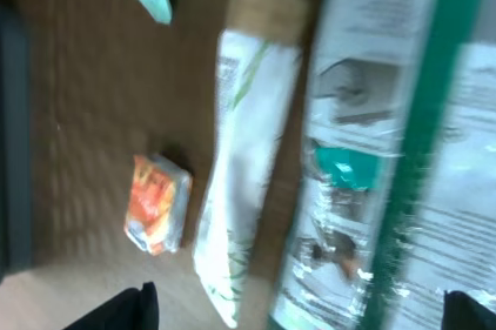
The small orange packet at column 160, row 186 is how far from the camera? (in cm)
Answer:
I'd estimate 29.4 cm.
